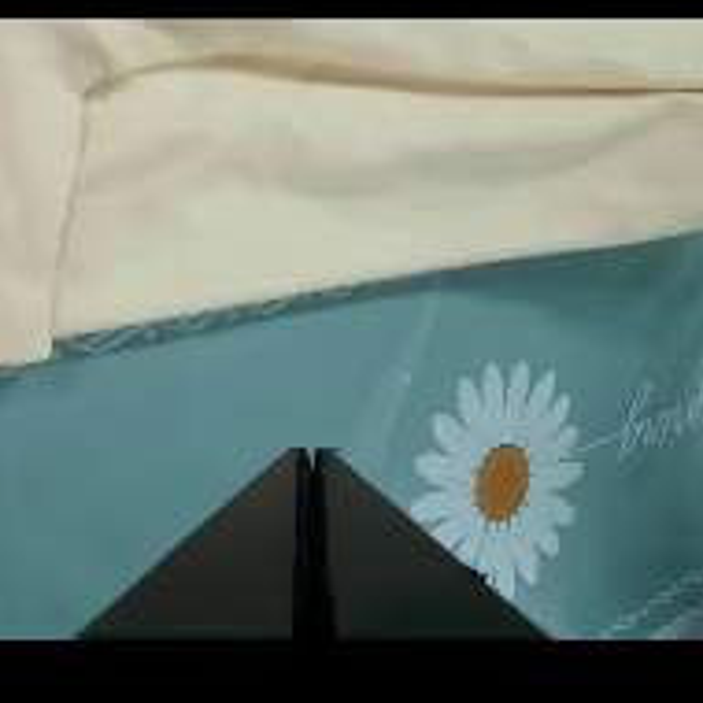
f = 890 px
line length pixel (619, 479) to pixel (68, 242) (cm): 33.1
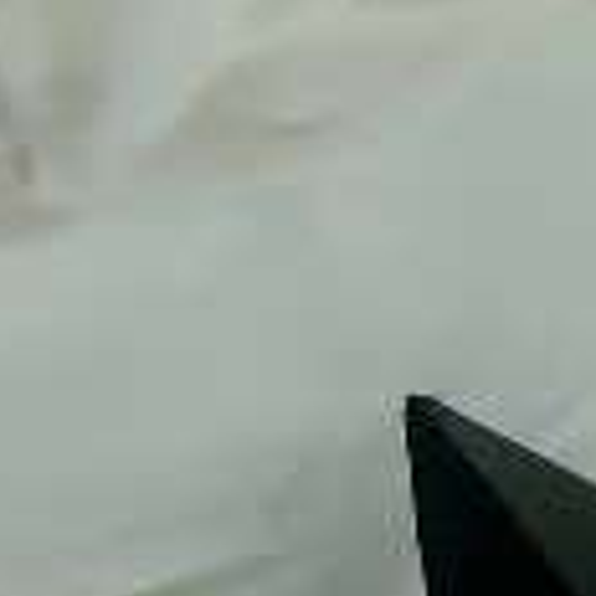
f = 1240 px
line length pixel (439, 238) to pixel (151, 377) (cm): 7.3
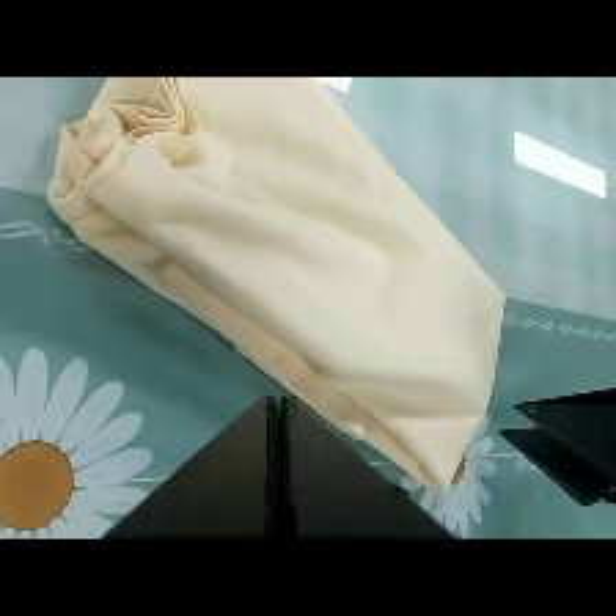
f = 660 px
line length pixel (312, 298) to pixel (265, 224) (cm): 5.0
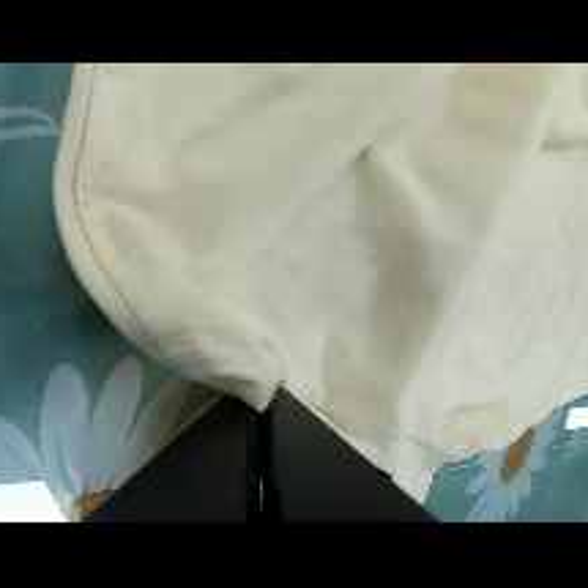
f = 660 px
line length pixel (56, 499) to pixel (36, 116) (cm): 10.3
